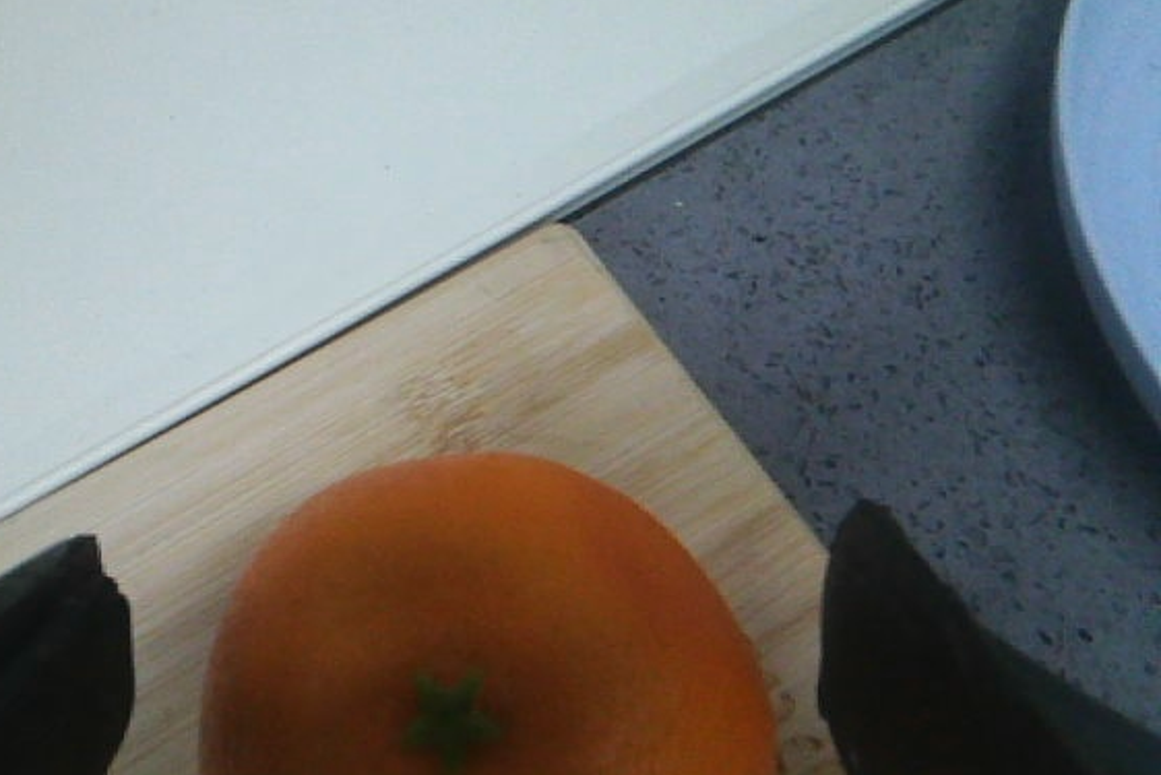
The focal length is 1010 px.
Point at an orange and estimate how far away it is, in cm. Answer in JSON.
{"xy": [490, 705], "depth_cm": 11.5}
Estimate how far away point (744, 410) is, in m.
0.202
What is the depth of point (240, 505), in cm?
18.5
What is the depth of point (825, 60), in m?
0.235
